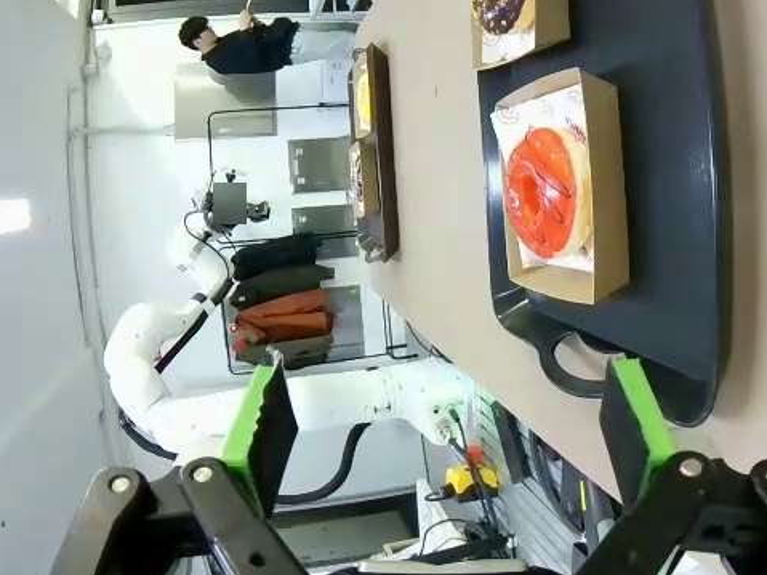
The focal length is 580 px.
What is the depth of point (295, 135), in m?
4.278
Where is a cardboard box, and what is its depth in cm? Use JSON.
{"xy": [554, 281], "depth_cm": 40.4}
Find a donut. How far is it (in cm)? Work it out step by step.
Location: (548, 188)
Edges: (545, 128), (550, 258)
Size in the image = √((550 - 545)² + (258 - 128)²) = 130 px
Real size ≈ 8.9 cm
Distance = focal length × real size / size in the image = 580 × 8.9 / 130 = 39.7 cm
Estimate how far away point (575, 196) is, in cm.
36.5
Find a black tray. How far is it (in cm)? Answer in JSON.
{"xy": [644, 36], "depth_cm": 32.1}
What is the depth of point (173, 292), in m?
4.053
